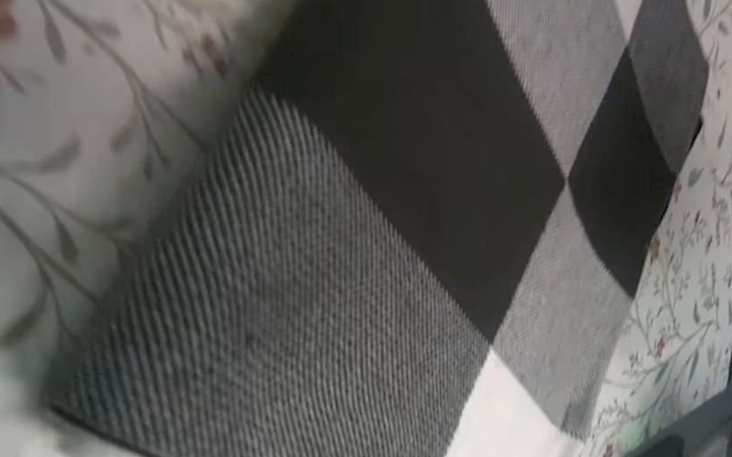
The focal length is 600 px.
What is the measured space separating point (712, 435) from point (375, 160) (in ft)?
1.732

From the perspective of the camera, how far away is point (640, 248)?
0.298 m

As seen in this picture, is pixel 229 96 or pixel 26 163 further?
pixel 229 96

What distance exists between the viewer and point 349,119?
0.515 ft

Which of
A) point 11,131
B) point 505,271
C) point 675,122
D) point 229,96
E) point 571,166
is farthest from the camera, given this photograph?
point 675,122

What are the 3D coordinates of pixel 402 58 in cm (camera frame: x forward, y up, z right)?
(16.8, 4.1, 1.1)

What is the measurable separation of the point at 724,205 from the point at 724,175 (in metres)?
0.025

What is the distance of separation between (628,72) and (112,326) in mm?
239

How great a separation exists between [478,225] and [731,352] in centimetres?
47.2

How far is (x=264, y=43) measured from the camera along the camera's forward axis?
16.4 centimetres

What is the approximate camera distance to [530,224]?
223 millimetres

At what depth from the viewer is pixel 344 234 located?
158 millimetres

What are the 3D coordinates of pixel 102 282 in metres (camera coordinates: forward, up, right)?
(0.139, -0.012, -0.058)

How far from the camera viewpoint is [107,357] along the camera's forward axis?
4.88 inches

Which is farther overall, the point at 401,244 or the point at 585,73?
the point at 585,73

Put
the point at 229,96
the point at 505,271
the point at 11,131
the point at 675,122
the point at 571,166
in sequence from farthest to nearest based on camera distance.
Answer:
the point at 675,122
the point at 571,166
the point at 505,271
the point at 229,96
the point at 11,131

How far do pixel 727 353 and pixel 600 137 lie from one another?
39.3cm

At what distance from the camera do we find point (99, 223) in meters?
0.138

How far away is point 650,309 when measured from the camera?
37.5 cm

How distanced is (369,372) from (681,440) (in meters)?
0.399

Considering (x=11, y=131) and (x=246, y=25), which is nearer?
(x=11, y=131)

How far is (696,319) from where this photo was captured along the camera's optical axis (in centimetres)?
44.9

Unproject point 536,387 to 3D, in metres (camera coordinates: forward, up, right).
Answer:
(0.238, -0.062, 0.072)
